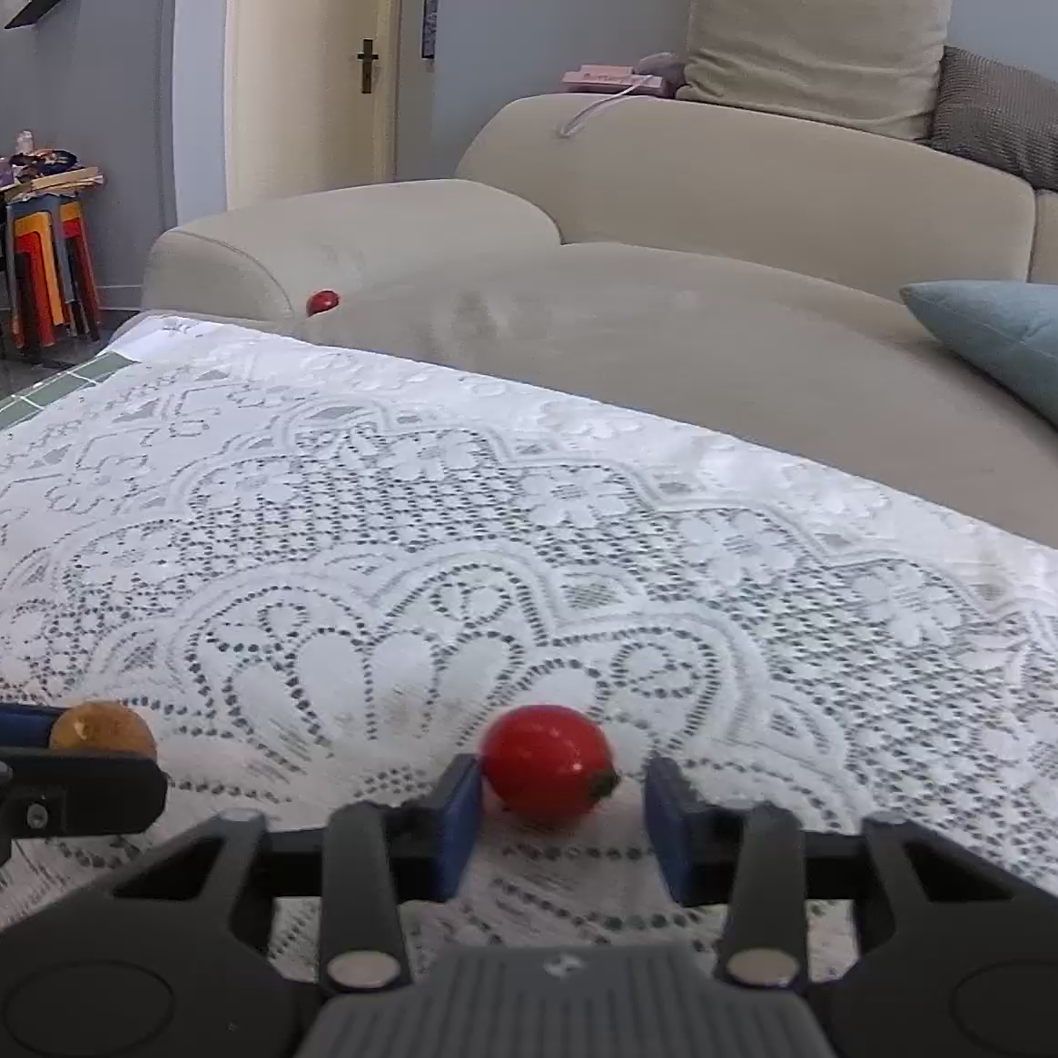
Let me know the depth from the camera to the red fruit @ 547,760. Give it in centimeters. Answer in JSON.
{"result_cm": 14}
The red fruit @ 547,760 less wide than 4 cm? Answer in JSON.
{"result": true}
